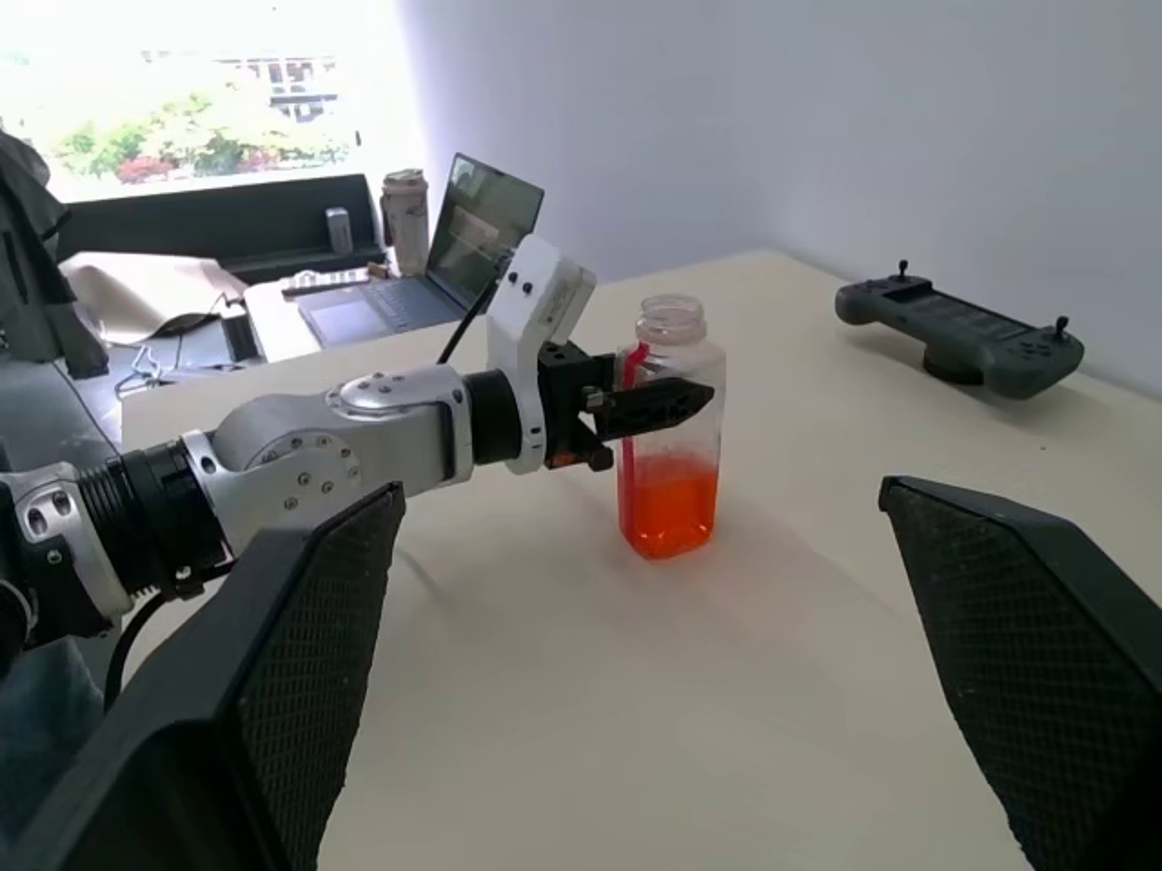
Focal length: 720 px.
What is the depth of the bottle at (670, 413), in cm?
43.7
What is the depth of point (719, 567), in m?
0.437
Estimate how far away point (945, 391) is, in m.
0.618
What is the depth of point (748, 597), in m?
0.414
